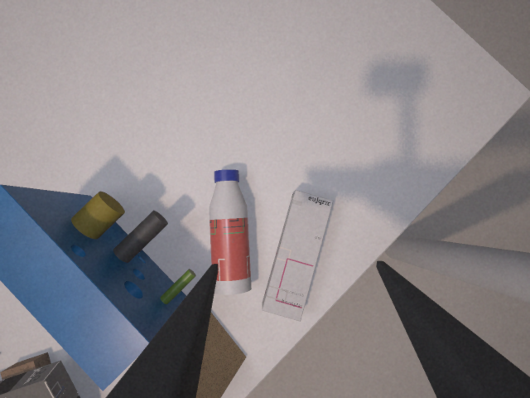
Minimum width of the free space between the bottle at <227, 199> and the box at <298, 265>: 1.8 cm
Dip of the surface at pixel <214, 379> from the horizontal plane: 58 deg
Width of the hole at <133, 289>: 2.2 cm
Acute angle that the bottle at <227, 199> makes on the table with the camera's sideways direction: 87 deg
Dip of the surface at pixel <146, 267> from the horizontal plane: 90 deg
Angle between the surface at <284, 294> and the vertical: 90 deg
